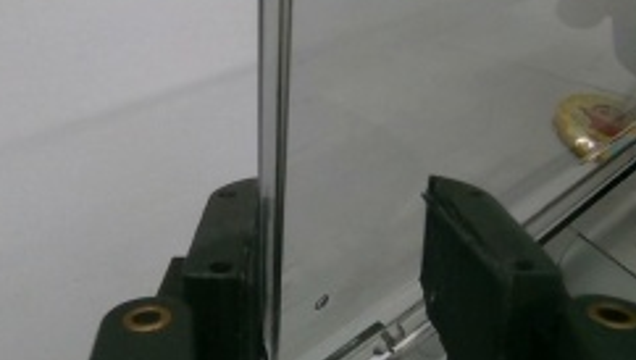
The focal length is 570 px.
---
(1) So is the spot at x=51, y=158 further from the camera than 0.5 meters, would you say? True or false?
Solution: False.
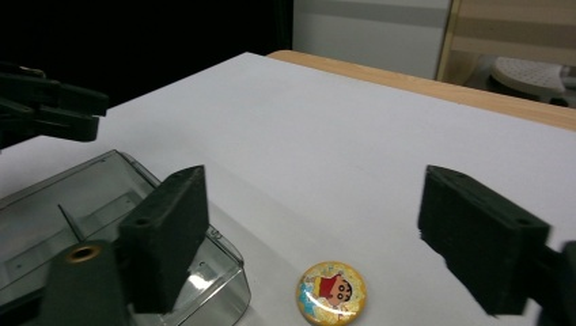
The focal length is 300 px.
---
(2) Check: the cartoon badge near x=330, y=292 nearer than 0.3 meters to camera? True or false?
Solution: True.
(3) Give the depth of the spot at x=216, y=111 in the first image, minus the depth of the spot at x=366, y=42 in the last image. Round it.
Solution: -1.20 meters.
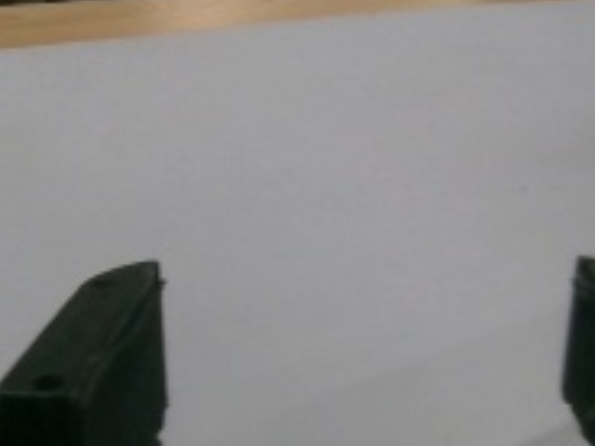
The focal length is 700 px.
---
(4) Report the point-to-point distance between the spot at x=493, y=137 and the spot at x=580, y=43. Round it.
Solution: 0.15 meters.
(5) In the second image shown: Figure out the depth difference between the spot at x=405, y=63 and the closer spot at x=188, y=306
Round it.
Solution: 1.25 meters.
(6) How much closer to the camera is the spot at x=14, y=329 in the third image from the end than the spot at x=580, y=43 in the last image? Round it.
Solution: 0.29 meters.
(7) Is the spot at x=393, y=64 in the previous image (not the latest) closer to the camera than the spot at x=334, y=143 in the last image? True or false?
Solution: False.
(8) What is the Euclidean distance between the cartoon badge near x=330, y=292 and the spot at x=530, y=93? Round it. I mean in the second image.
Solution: 1.66 meters.
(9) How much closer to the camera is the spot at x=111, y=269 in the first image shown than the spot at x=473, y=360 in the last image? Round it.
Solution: 0.05 meters.
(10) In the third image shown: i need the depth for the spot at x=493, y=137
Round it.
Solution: 0.34 meters.
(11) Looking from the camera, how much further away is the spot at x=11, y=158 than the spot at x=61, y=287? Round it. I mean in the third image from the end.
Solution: 0.03 meters.
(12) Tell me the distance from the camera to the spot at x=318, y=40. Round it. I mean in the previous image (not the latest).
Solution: 1.55 meters.
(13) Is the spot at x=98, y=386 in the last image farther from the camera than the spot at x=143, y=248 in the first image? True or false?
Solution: False.
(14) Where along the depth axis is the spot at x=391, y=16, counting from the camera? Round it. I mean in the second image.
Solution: 1.31 meters.
